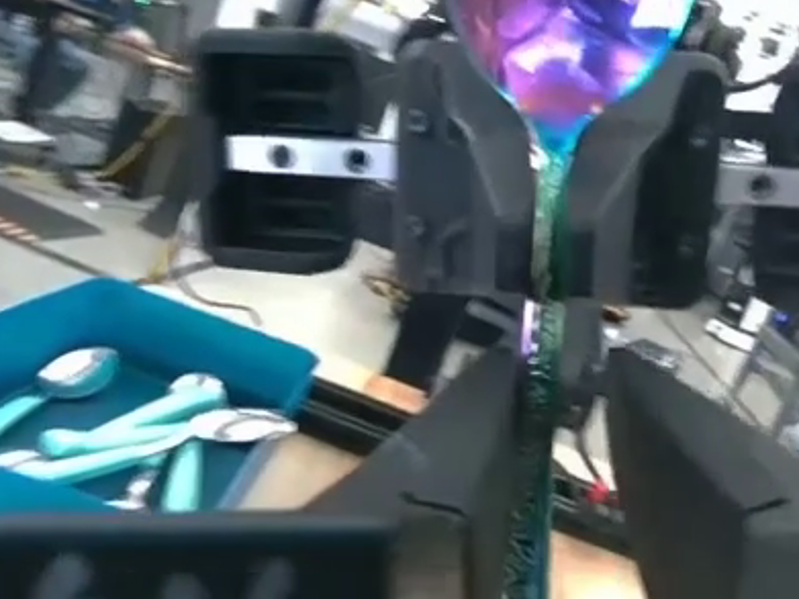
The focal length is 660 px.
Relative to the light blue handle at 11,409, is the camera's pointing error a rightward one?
Yes
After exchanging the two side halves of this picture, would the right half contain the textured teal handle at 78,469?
Yes
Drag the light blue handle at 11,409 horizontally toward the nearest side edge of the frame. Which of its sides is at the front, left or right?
Left
